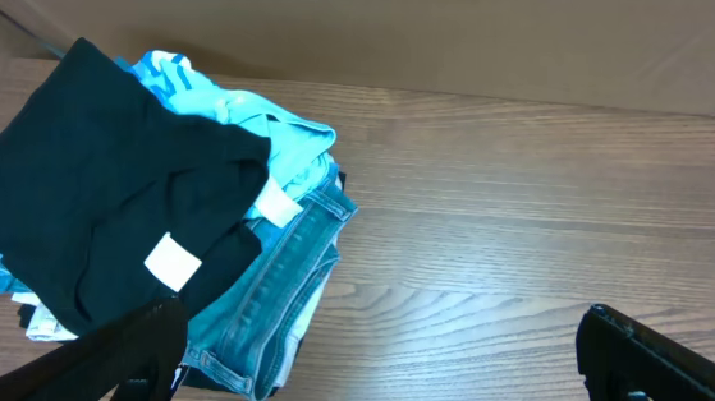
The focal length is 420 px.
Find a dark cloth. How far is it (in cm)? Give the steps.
Location: (106, 171)
Opposite edges: (21, 112), (229, 286)
Apparent size = sqrt((229 - 21)**2 + (286 - 112)**2) = 271 px
Actual size ~ 19.9 cm
Distance = focal length * actual size / apparent size = 420 * 19.9 / 271 = 30.8 cm
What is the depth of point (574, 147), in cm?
53.5
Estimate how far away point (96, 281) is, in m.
0.289
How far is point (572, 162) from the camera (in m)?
0.528
